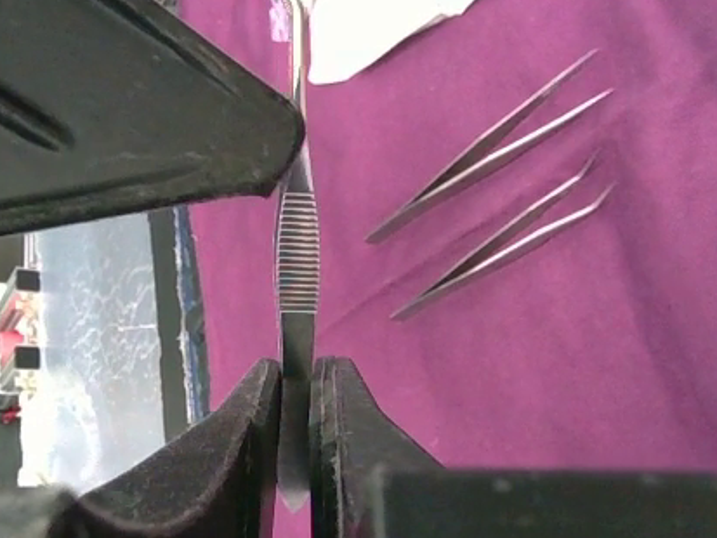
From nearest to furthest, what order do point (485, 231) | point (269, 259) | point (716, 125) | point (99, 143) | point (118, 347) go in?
point (99, 143)
point (716, 125)
point (485, 231)
point (269, 259)
point (118, 347)

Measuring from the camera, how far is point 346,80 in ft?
1.201

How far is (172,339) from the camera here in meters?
0.509

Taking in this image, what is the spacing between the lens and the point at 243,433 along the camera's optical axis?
0.312 ft

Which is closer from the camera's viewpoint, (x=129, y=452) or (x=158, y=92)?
(x=158, y=92)

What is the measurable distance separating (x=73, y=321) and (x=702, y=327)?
2.232 feet

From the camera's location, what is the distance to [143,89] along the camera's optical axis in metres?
0.102

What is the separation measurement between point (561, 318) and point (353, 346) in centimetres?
11.8

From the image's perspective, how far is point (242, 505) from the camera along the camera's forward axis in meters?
0.075

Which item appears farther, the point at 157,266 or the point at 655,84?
the point at 157,266

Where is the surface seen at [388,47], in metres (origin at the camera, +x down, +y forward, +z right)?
(-0.107, 0.334, 0.014)

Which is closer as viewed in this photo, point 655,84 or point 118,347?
point 655,84

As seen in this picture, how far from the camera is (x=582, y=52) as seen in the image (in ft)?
0.816

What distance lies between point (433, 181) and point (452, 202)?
13mm

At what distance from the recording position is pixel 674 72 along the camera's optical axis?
22.0 centimetres

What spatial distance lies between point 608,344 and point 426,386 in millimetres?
87

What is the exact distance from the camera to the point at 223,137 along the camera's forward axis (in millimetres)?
107

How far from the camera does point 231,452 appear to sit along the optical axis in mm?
87

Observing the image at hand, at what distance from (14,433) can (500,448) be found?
0.888 meters

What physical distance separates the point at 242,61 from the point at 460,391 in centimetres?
29.3

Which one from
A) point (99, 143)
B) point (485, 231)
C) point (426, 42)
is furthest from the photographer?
point (426, 42)

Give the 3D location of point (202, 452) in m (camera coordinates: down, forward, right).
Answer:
(0.024, 0.088, -0.020)

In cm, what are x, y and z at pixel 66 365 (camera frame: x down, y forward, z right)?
(10.7, 74.0, -32.3)
